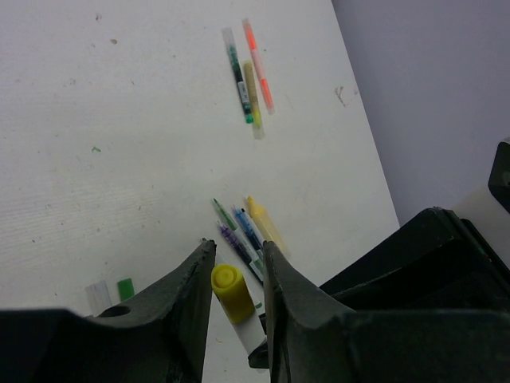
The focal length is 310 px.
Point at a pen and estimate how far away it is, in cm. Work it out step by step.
Position in the image: (227, 33)
Edges: (226, 28), (249, 123)
Span in the image = sqrt((249 - 226)^2 + (123 - 28)^2) = 98 px
Real span: about 14.7 cm
Distance from the camera = focal length * real span / span in the image = 310 * 14.7 / 98 = 46.5 cm
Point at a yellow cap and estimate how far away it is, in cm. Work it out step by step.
Position in the image: (227, 279)
Edges: (217, 298), (246, 287)
Span in the image = sqrt((246 - 217)^2 + (298 - 287)^2) = 31 px
Real span: about 1.2 cm
Distance from the camera = focal length * real span / span in the image = 310 * 1.2 / 31 = 12.0 cm
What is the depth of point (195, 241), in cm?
34.6
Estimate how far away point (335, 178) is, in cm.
55.6
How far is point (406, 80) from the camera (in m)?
0.671
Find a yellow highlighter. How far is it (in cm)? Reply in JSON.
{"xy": [257, 211], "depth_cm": 40.5}
